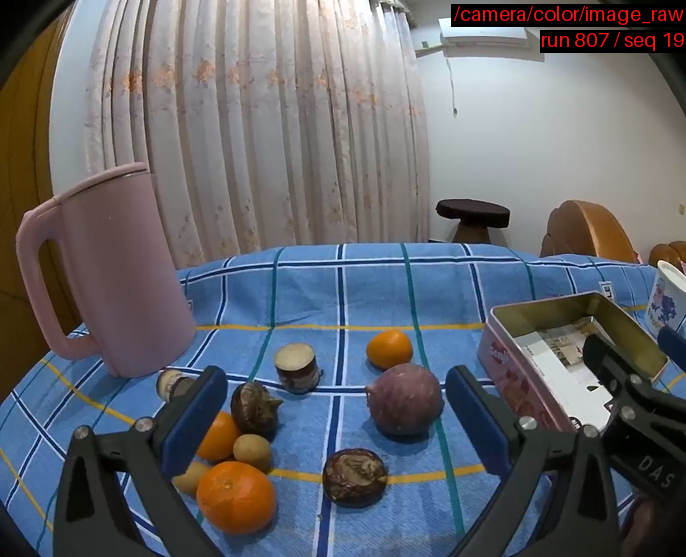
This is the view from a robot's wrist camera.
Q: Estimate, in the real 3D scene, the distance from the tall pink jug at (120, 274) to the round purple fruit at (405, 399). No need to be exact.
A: approx. 263 millimeters
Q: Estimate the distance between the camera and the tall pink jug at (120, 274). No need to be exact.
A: approx. 187 millimeters
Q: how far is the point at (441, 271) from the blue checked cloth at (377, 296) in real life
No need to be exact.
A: approx. 79 millimeters
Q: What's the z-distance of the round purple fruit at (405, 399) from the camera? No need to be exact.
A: approx. 143 millimeters
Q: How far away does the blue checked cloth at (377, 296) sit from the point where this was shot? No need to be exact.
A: approx. 283 millimeters
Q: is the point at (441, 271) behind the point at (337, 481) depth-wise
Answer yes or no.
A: yes
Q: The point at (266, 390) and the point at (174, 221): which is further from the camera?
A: the point at (174, 221)
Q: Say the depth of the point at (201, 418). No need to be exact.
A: approx. 78 millimeters
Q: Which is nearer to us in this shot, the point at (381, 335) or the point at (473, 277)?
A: the point at (381, 335)
